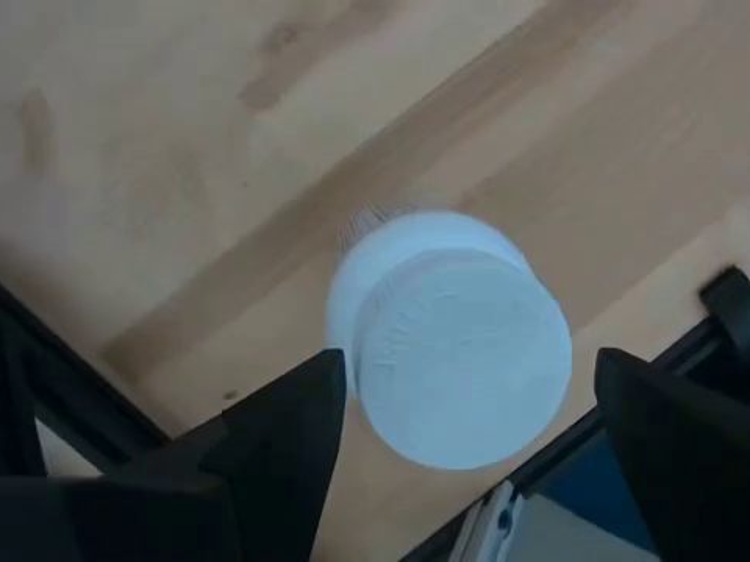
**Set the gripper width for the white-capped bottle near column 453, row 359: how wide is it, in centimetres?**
4.7 centimetres

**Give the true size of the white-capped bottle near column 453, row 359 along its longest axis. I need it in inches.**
2.7 inches

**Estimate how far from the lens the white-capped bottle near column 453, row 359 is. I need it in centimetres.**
10.9 centimetres

